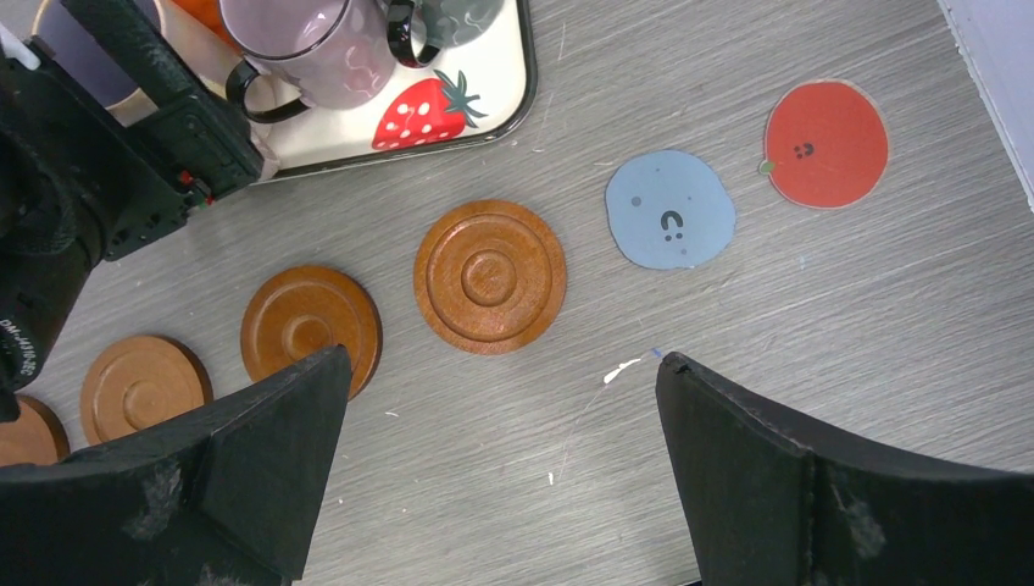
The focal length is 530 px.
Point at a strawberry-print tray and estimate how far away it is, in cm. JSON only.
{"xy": [450, 104], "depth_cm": 38.8}
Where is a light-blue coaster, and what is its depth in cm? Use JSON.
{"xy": [670, 204], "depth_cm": 36.5}
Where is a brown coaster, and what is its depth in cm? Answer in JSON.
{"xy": [489, 271], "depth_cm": 37.7}
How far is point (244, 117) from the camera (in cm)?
31.9
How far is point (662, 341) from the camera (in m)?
0.36
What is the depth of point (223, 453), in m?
0.09
